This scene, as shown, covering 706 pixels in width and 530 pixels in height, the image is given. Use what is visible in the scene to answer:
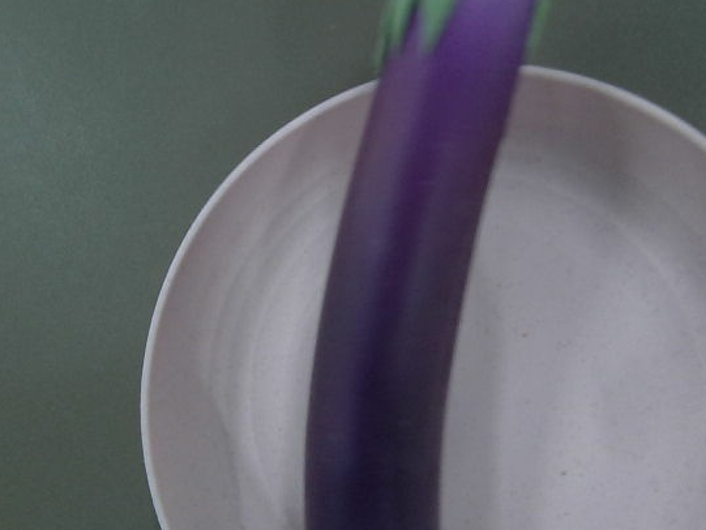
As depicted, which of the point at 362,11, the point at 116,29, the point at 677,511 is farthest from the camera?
the point at 116,29

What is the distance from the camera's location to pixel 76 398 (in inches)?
9.17

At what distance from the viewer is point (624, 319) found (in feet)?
0.601

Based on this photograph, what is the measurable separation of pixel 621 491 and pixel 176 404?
142 millimetres

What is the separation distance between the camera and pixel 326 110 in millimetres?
186

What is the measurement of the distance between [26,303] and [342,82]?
0.492 ft

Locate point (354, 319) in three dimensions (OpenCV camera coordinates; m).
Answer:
(0.000, 0.017, 0.188)

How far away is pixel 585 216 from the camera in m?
0.185

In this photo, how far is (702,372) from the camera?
17.6cm

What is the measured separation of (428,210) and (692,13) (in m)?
0.102

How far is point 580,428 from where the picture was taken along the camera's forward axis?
0.186 metres

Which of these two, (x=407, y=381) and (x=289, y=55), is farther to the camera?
(x=289, y=55)

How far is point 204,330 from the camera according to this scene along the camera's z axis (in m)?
0.202

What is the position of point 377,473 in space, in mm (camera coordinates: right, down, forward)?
(8, 64, 185)

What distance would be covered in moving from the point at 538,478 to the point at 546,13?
0.485ft

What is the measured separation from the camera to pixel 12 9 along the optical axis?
244 mm

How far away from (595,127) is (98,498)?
0.217 metres

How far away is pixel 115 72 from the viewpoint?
23.2cm

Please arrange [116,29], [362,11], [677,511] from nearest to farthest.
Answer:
[677,511]
[362,11]
[116,29]

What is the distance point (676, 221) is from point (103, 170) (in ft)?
0.651

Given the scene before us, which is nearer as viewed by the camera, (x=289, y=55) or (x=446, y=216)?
(x=446, y=216)

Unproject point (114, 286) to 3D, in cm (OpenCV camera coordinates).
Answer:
(-9.1, 0.8, 23.0)

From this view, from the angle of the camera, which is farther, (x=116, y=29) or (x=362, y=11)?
(x=116, y=29)
